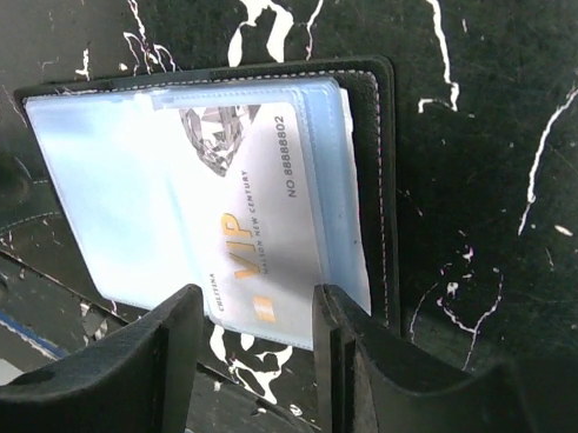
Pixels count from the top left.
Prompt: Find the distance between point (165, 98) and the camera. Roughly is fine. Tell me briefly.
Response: Point (165, 98) is at a depth of 15cm.

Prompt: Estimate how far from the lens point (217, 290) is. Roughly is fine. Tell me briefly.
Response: Point (217, 290) lies at roughly 18cm from the camera.

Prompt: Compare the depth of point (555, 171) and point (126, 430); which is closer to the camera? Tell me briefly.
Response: For point (555, 171) versus point (126, 430), closer to the camera is point (126, 430).

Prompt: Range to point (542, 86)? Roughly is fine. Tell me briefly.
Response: The z-distance from the camera to point (542, 86) is 11cm.

